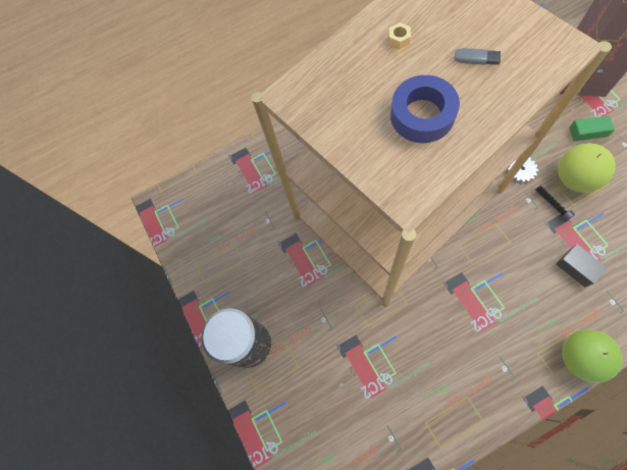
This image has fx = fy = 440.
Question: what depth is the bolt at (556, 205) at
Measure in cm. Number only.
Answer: 66.3

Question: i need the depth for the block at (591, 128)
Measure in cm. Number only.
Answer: 68.7

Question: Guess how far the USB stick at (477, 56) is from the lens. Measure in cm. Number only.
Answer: 40.1

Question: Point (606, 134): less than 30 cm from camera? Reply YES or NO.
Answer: NO

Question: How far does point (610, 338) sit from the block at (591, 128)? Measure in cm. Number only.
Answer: 32.5

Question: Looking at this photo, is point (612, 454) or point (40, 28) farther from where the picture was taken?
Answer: point (40, 28)

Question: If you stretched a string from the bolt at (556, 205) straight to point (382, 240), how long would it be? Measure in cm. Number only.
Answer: 32.1

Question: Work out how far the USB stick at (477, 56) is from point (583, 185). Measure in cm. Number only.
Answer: 34.8

